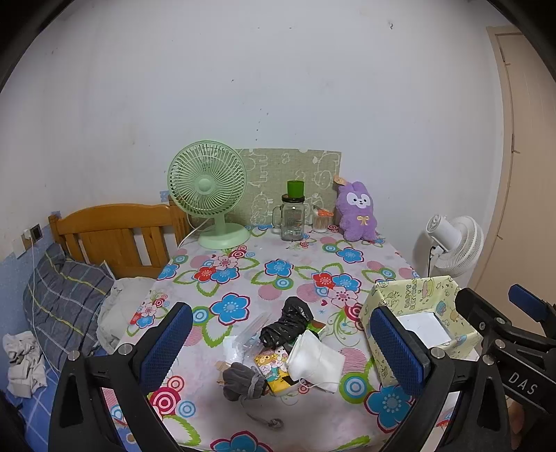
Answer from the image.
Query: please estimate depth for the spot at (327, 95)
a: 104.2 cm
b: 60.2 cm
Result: b
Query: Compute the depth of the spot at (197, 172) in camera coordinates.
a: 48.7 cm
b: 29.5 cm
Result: a
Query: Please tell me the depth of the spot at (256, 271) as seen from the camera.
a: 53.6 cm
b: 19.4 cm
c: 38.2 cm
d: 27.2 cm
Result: a
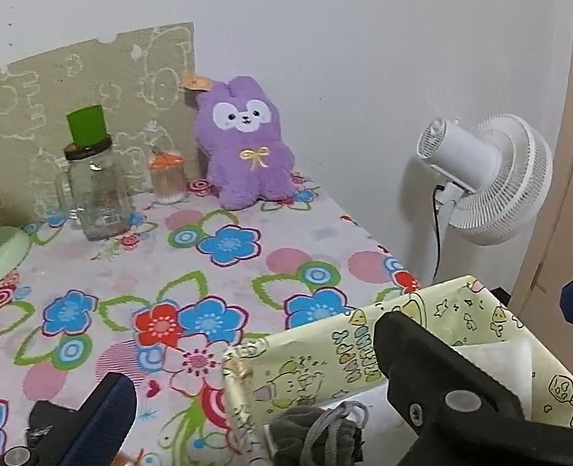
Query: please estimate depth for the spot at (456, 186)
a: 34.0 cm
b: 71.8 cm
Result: b
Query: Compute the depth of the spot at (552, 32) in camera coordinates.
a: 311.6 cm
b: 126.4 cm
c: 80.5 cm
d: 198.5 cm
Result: c
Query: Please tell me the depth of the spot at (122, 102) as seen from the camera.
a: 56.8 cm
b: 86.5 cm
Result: a
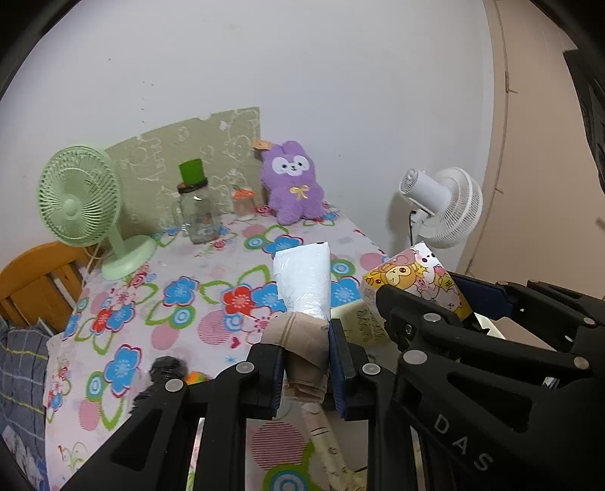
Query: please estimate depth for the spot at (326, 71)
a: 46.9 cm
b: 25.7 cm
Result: a
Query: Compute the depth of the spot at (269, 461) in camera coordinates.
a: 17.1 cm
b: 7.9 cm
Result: a
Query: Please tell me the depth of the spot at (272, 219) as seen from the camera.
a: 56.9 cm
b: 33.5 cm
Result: a
